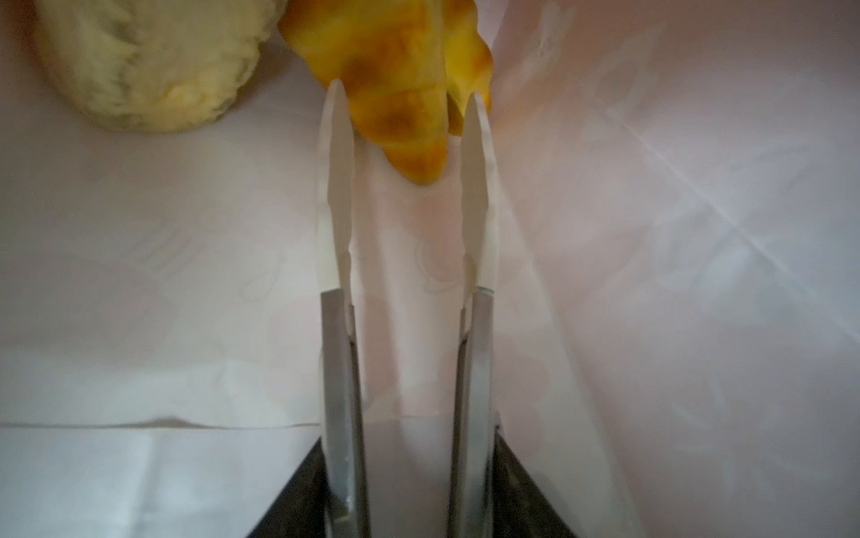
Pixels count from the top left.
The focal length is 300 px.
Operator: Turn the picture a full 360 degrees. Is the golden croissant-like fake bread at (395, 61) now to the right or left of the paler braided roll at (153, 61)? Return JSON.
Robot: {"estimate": "right"}
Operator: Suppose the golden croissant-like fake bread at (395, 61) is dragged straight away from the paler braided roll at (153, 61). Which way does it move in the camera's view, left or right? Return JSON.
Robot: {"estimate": "right"}
